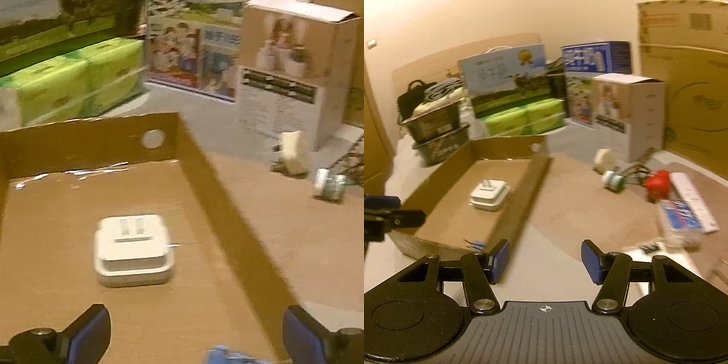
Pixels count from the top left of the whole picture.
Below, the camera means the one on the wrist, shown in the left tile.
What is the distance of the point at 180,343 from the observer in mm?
279

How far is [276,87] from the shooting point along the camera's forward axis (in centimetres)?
52.7

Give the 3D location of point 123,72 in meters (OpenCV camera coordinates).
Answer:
(-0.093, -0.175, 0.627)

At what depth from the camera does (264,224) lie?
1.316 ft

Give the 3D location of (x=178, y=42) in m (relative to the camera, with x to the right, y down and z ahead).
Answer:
(-0.008, -0.241, 0.670)

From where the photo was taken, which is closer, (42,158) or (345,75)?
(42,158)

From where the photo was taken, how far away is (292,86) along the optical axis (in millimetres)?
510

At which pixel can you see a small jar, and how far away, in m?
(330, 184), 0.426 m

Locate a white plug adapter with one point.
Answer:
(135, 258)

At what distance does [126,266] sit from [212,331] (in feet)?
0.28

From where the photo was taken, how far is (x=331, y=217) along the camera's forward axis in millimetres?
413

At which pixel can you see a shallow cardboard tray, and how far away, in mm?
[236,206], 323 mm

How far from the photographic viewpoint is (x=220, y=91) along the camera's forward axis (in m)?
0.67

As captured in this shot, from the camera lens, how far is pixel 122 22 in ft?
2.31

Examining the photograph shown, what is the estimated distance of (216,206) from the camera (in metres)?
0.37

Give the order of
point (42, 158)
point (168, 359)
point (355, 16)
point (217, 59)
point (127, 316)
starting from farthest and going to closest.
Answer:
point (217, 59) → point (355, 16) → point (42, 158) → point (127, 316) → point (168, 359)

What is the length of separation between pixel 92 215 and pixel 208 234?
4.64 inches

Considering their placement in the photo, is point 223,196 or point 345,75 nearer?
point 223,196

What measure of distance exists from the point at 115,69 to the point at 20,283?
386 millimetres

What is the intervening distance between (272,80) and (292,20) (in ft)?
0.29

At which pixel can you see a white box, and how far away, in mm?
(291, 70), 502 mm
